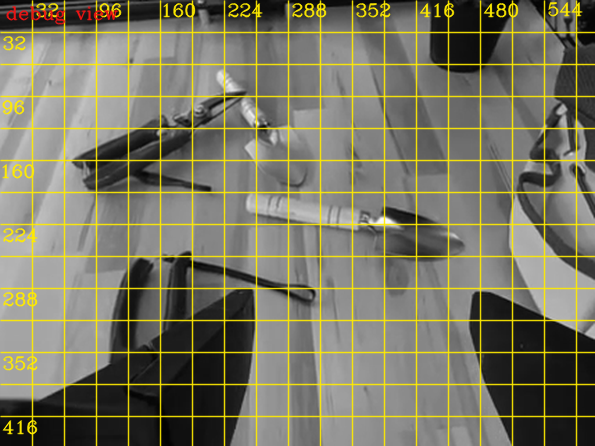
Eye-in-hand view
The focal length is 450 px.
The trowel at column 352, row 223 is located 251 millimeters from the end effector's fingertips.
